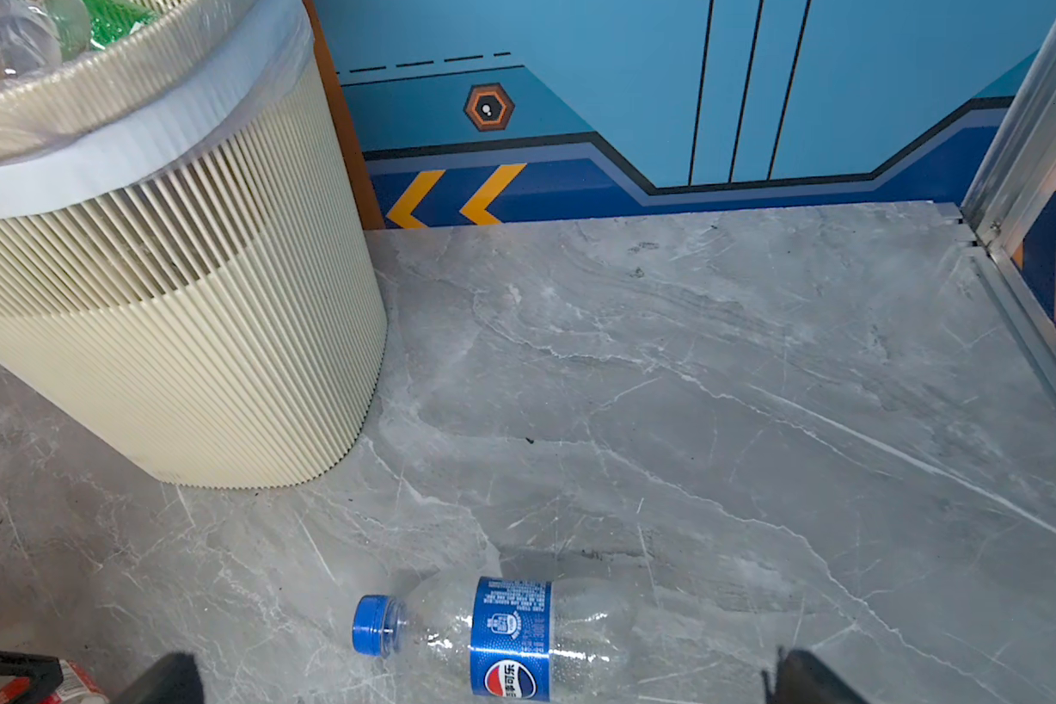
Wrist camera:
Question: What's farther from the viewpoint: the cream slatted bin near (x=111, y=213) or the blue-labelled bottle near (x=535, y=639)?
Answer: The blue-labelled bottle

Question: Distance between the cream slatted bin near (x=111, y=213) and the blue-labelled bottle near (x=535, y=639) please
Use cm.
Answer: 27.5 centimetres

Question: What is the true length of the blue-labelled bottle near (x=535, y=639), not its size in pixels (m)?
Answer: 0.152 metres

